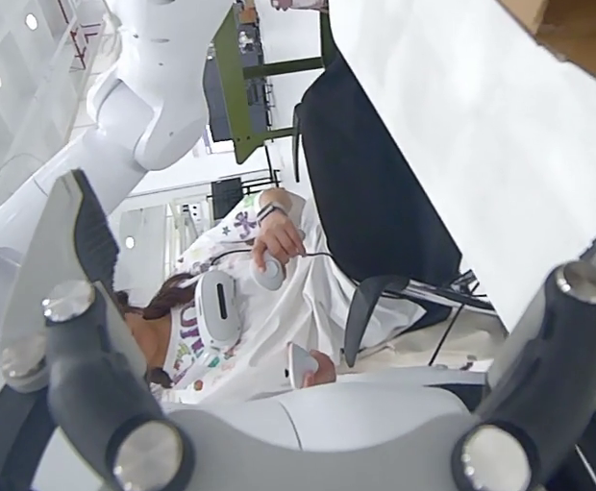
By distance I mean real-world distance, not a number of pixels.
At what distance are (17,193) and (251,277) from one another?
51.7 centimetres

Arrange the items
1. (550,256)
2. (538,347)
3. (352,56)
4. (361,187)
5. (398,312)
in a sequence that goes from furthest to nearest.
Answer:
(398,312) → (361,187) → (352,56) → (550,256) → (538,347)

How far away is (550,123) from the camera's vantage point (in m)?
0.22

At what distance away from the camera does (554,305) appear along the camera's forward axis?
73 mm

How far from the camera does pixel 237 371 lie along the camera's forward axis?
958mm

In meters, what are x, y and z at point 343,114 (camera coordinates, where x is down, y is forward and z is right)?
(-0.205, 0.695, 0.067)

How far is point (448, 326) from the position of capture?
0.87m

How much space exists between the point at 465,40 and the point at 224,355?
0.82m

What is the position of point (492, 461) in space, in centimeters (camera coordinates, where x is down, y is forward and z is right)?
(2.7, 6.0, 2.4)

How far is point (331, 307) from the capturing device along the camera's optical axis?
0.94 metres

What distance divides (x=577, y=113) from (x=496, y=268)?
15.9 centimetres

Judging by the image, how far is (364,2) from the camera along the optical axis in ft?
1.46

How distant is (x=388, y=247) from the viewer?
79.0cm

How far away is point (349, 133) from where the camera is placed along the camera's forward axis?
70.7cm

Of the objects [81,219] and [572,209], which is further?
[572,209]

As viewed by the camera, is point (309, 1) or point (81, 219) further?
point (309, 1)

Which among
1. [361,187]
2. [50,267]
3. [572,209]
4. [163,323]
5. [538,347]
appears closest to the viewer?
[538,347]

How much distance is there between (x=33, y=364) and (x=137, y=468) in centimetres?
3.6

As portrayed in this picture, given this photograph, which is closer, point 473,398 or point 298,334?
point 473,398

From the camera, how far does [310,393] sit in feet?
1.67

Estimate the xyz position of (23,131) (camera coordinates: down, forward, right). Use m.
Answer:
(-1.433, 5.835, -3.471)

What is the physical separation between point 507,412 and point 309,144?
0.71m

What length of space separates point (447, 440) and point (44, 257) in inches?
3.23
